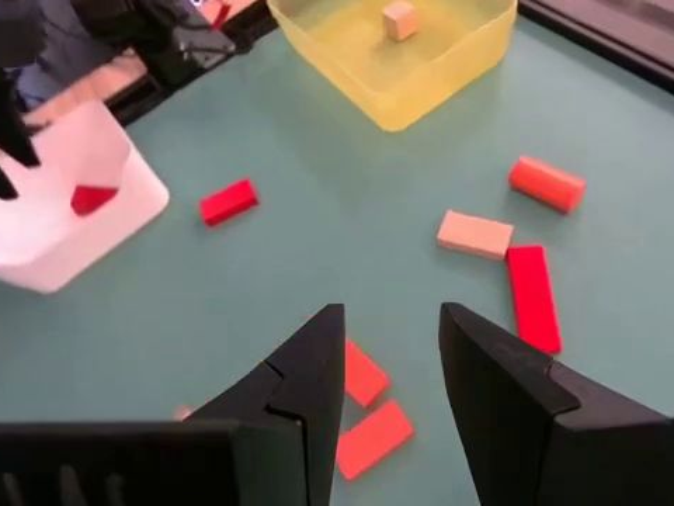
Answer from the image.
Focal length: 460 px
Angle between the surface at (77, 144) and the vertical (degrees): 12
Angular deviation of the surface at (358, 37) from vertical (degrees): 89
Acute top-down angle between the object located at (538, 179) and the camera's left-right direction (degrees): 42
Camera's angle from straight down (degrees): 32
